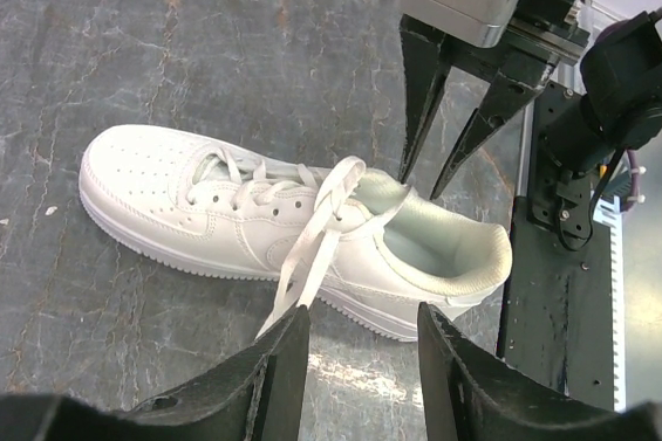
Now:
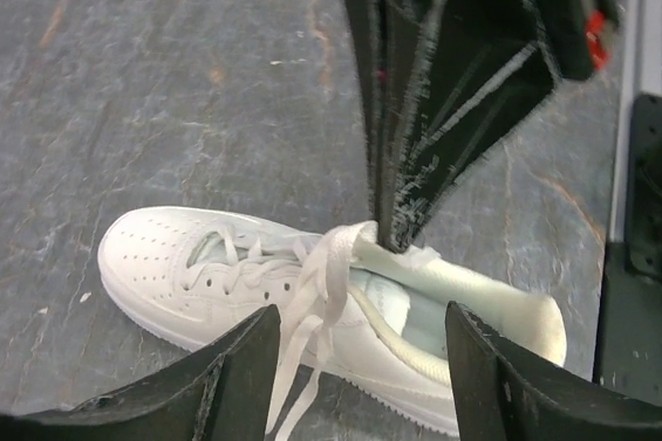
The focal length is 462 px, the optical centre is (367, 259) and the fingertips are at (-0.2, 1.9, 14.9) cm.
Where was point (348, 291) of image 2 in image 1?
[359, 209]
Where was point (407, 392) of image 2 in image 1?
[388, 295]
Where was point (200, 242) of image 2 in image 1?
[202, 162]
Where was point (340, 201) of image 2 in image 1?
[302, 141]
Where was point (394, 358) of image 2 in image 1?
[386, 266]
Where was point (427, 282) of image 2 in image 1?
[404, 213]
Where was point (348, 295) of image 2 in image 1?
[359, 213]
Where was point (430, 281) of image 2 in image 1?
[406, 212]
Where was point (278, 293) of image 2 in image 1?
[288, 210]
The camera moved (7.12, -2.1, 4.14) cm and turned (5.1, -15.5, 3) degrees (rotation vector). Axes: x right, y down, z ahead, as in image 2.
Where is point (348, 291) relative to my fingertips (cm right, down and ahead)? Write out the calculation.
Same point in image 1: (359, 209)
Lens distortion: small
Corrected for the turn = (359, 209) rotated by (-5.1, 15.5, -3) degrees = (485, 247)
Disparity in x = 485 - 348 = 137 px
Pixels from centre = 485 - 367 = 118 px
Depth = (focal length * move right - pixels from centre * move ahead) / disparity = (462 * 7.12 - 118 * 4.14) / 137 = (3289.44 - 488.52) / 137 = 2800.92 / 137 = 20.4 cm
Right of the camera = (x - centre x) * depth / focal length = (348 - 367) * 20.4 / 462 = -0.8 cm
Down from the camera = (y - centre y) * depth / focal length = (291 - 259) * 20.4 / 462 = 1.4 cm
Offset = (right, down, depth) - fingertips = (-0.8, 1.4, 20.4) - (-0.2, 1.9, 14.9) = (-0.6, -0.5, 5.5) cm
Is that point where the fingertips would close? no
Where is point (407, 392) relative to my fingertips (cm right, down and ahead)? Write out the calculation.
Same point in image 1: (388, 295)
Lens distortion: small
Corrected for the turn = (388, 295) rotated by (-5.1, 15.5, -3) degrees = (522, 335)
Disparity in x = 522 - 407 = 115 px
Pixels from centre = 522 - 367 = 155 px
Depth = (focal length * move right - pixels from centre * move ahead) / disparity = (462 * 7.12 - 155 * 4.14) / 115 = (3289.44 - 641.7) / 115 = 2647.74 / 115 = 23.0 cm
Right of the camera = (x - centre x) * depth / focal length = (407 - 367) * 23.0 / 462 = 2.0 cm
Down from the camera = (y - centre y) * depth / focal length = (392 - 259) * 23.0 / 462 = 6.6 cm
Offset = (right, down, depth) - fingertips = (2.0, 6.6, 23.0) - (-0.2, 1.9, 14.9) = (2.2, 4.7, 8.1) cm
Is that point where the fingertips would close? no
